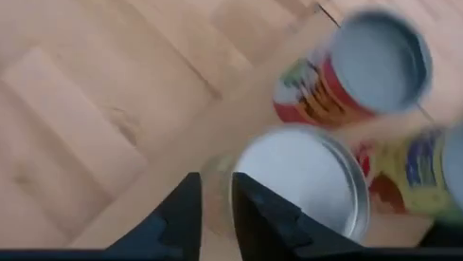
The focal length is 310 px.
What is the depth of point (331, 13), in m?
0.328
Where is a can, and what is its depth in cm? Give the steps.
Position in the image: (360, 80)
Opposite edges: (339, 28), (361, 120)
Size in pixels = √((361 - 339)² + (120 - 28)²) = 95 px
True size ≈ 5.5 cm
Distance = focal length × true size / size in pixels = 310 × 5.5 / 95 = 17.9 cm
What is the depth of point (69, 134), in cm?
26.2
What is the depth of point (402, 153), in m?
0.197
